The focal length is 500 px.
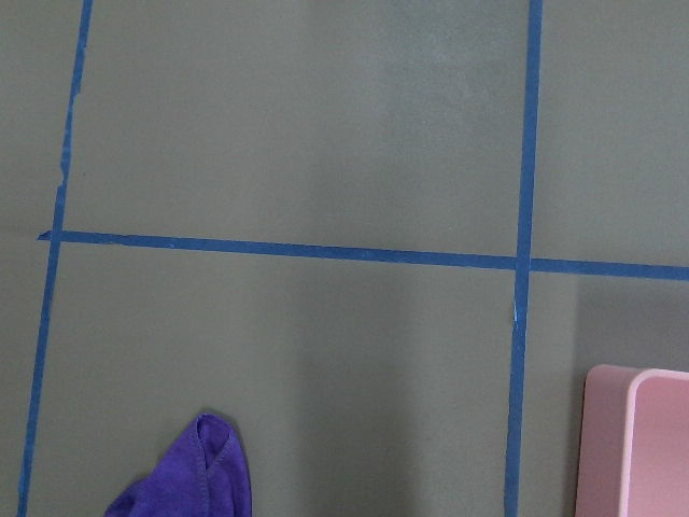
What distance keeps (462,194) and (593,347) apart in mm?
153

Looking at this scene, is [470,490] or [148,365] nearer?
[470,490]

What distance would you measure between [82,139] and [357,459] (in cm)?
37.2

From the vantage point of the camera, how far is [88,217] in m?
0.45

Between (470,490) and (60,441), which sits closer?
(470,490)

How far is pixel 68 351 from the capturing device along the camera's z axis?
17.35 inches

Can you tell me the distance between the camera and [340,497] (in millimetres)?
395

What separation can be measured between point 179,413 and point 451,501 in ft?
0.76

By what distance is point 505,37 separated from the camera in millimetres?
404

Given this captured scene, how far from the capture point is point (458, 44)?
1.343 feet

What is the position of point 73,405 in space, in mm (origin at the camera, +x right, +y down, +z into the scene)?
(-239, 130, 436)

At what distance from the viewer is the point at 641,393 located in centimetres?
36.4

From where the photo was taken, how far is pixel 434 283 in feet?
1.30

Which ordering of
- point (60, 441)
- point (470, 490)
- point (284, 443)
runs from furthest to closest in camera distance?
point (60, 441) → point (284, 443) → point (470, 490)

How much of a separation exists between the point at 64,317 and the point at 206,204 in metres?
0.17

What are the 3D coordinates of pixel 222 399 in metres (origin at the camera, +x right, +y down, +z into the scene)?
(-0.103, 0.119, 0.417)

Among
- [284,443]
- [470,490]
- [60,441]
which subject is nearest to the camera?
[470,490]

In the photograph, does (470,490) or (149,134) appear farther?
(149,134)

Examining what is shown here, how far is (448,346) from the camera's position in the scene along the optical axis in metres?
0.39

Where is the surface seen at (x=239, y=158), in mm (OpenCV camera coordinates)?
(-92, -85, 431)

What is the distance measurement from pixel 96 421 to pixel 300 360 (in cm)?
19.0

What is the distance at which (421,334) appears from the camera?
395mm

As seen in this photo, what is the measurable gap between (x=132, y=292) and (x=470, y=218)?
11.63 inches
